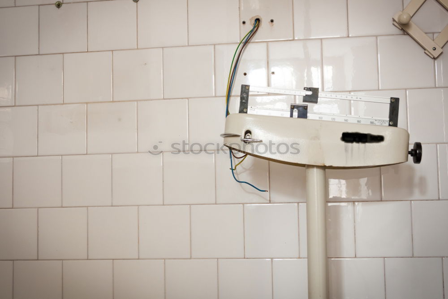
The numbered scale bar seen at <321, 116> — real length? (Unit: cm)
approx. 32.7 centimetres

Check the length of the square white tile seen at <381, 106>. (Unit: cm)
approx. 15.3 centimetres

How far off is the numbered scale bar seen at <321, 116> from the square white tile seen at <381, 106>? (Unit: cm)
approx. 25.7 centimetres

